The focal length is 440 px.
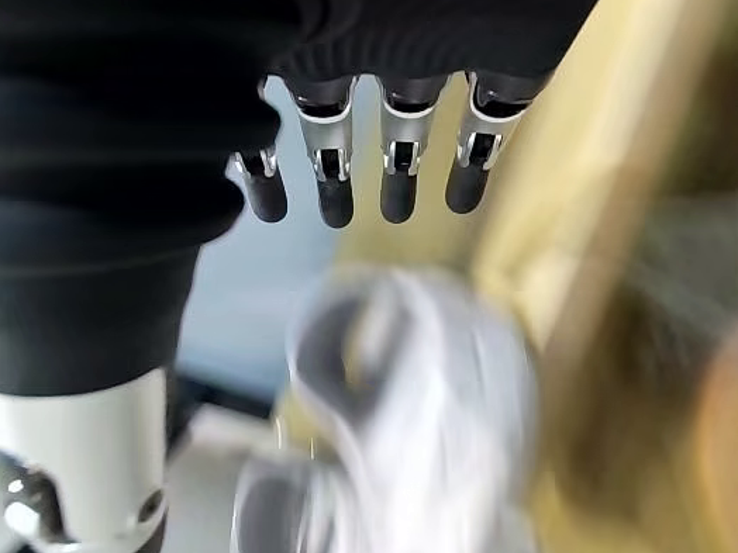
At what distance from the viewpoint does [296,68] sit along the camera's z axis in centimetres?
7.3

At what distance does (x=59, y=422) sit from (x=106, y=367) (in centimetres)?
1.1

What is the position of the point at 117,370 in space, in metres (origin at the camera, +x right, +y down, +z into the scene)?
(-0.035, 0.013, 0.061)

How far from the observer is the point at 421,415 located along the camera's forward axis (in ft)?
0.585

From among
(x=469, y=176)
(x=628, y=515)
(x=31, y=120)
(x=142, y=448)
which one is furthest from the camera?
(x=628, y=515)

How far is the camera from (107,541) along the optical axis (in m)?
0.073

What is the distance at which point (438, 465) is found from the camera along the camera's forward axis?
17.1 centimetres

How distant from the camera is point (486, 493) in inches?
6.43

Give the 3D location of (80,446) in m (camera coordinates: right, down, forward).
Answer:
(-0.042, 0.025, 0.063)

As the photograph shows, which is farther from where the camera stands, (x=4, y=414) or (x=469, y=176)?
(x=469, y=176)

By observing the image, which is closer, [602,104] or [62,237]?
[62,237]

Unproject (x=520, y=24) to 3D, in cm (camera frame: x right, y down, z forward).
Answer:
(2.3, -3.8, 7.0)

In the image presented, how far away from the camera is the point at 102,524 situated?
2.79 inches

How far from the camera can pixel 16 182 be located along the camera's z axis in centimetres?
4.6

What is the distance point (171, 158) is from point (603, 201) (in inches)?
7.55

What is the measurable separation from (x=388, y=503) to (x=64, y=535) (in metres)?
0.128

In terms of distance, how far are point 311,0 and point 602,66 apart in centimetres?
19.3

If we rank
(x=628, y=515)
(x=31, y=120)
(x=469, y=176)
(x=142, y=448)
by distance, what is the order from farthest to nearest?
1. (x=628, y=515)
2. (x=469, y=176)
3. (x=142, y=448)
4. (x=31, y=120)

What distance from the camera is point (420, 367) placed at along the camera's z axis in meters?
0.187

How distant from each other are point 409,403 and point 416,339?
27 millimetres

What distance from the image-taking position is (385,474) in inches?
6.99

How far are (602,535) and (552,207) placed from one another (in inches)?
6.73

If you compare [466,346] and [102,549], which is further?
[466,346]
